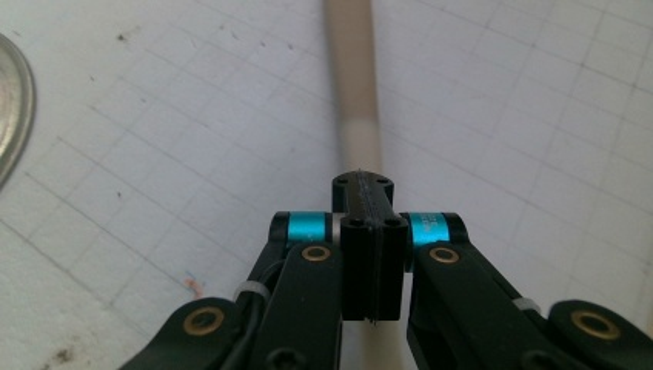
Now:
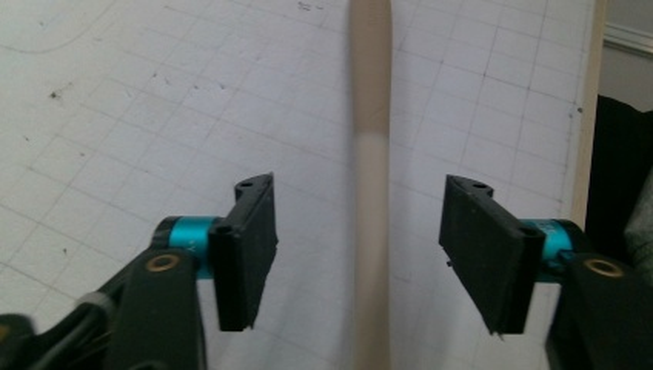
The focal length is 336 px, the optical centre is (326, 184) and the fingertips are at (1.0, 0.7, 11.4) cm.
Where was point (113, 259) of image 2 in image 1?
[164, 210]
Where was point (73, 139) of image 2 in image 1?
[135, 84]
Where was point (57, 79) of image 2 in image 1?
[126, 21]
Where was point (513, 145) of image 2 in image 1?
[608, 147]
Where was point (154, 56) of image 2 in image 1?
[223, 7]
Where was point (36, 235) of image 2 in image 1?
[93, 175]
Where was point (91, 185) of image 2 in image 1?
[150, 133]
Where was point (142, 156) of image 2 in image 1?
[202, 109]
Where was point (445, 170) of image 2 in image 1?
[526, 165]
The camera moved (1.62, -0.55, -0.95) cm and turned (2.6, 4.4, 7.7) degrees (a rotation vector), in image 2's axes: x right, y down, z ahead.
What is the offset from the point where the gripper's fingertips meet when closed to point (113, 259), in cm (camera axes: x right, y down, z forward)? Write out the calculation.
Same point in image 1: (164, 210)
Lens distortion: small, but there's too little parallax to triangulate reliably
Depth by eye ≈ 14.3 cm
Right of the camera = (x - centre x) · depth / focal length = (113 - 326) · 14.3 / 336 = -9.1 cm
Down from the camera = (y - centre y) · depth / focal length = (259 - 184) · 14.3 / 336 = 3.2 cm
From the fingertips = (right, down, depth) - fingertips = (-9.1, 3.2, 14.3) - (1.0, 0.7, 11.4) = (-10.1, 2.5, 2.9) cm
Between the fingers? no
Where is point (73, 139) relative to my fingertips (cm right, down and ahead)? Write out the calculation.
Same point in image 1: (135, 84)
Lens distortion: small, but there's too little parallax to triangulate reliably
Depth by eye ≈ 16.7 cm
Right of the camera ≈ -12.8 cm
Down from the camera ≈ -2.3 cm
From the fingertips = (right, down, depth) - fingertips = (-12.8, -2.3, 16.7) - (1.0, 0.7, 11.4) = (-13.8, -3.0, 5.3) cm
Between the fingers? no
